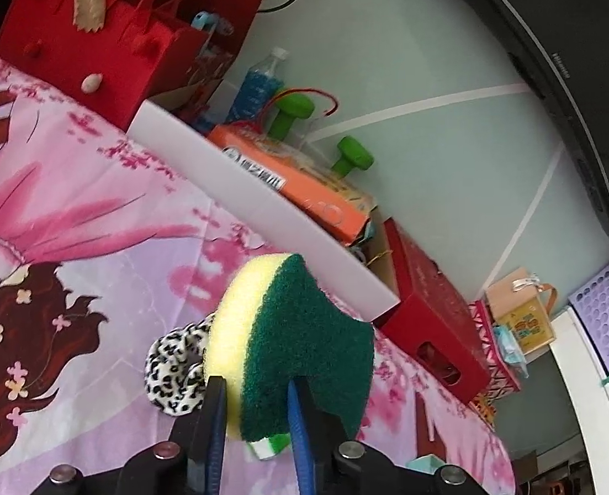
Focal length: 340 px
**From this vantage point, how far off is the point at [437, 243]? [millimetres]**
760 millimetres

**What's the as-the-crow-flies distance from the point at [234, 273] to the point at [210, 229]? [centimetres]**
5.1 centimetres

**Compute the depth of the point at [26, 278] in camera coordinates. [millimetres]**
154 millimetres

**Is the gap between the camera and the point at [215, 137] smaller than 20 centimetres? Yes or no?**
no

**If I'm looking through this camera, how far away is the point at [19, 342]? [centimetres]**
12.9 centimetres

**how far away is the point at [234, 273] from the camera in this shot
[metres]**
0.300 metres

